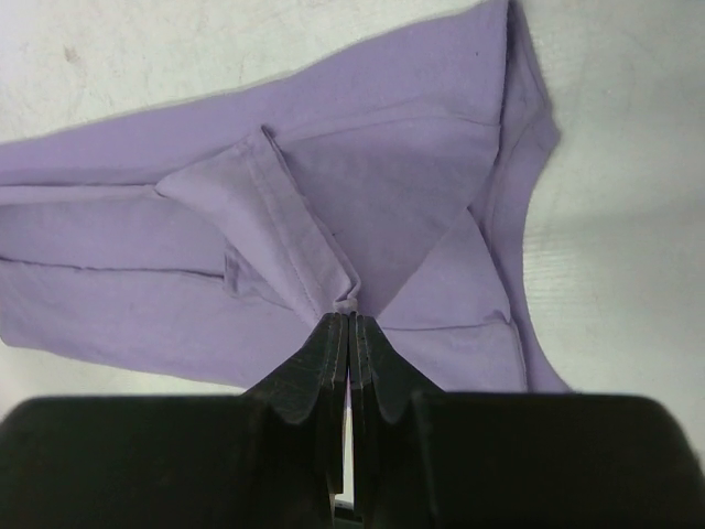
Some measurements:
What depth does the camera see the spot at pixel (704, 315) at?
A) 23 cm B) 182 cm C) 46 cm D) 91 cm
A
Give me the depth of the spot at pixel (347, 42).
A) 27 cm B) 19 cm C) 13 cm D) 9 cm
A
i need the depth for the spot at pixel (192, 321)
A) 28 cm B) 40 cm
B
